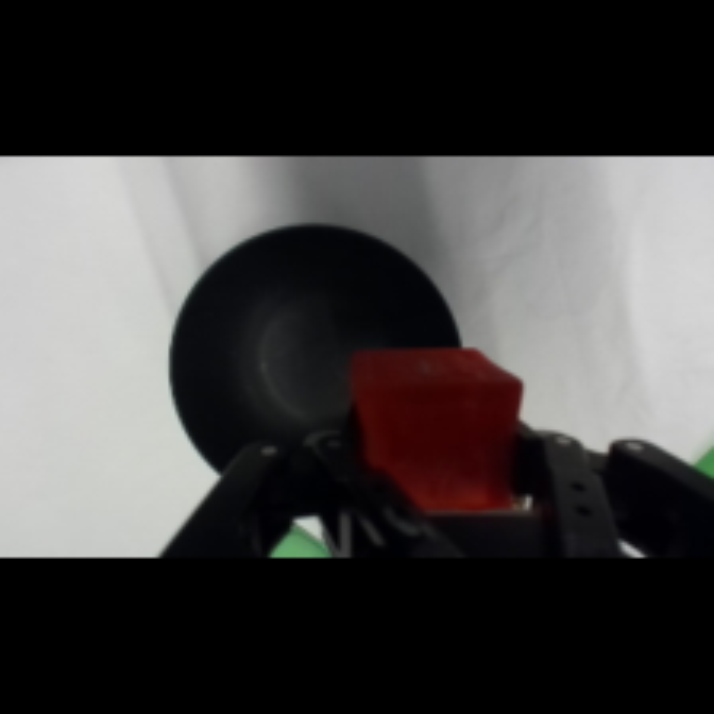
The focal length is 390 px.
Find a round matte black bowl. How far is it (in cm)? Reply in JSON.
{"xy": [262, 345], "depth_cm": 28.7}
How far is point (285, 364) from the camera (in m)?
0.289
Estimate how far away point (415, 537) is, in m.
0.073
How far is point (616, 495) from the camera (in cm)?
11.4
